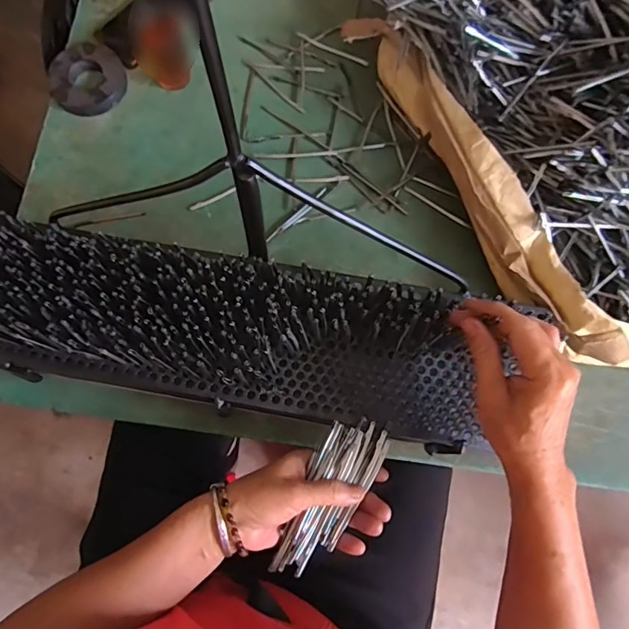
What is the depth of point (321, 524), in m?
0.387
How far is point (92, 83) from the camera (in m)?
0.583
